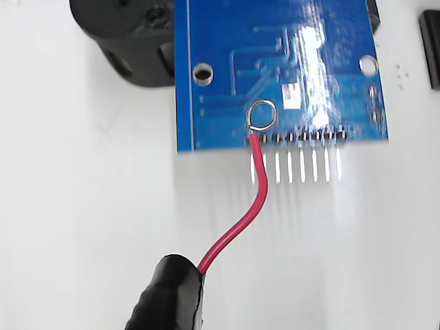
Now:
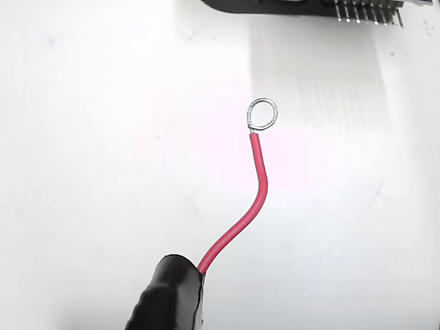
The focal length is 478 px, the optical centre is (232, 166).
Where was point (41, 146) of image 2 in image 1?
out of view
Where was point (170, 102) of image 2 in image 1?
[94, 221]
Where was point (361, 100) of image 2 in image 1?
[303, 202]
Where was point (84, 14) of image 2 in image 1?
out of view
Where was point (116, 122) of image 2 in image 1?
[47, 244]
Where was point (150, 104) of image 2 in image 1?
[75, 223]
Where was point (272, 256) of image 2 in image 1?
out of view
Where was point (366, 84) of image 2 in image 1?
[311, 177]
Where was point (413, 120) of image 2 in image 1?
[365, 220]
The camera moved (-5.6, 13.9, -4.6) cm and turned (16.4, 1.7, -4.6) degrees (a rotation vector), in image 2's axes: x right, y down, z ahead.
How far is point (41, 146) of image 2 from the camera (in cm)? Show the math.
In image 1: out of view, so can't triangulate
Estimated depth ≈ 27.9 cm
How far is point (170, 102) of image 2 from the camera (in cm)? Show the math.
In image 1: (94, 221)
Lens distortion: too large to triangulate
Estimated depth ≈ 29.2 cm
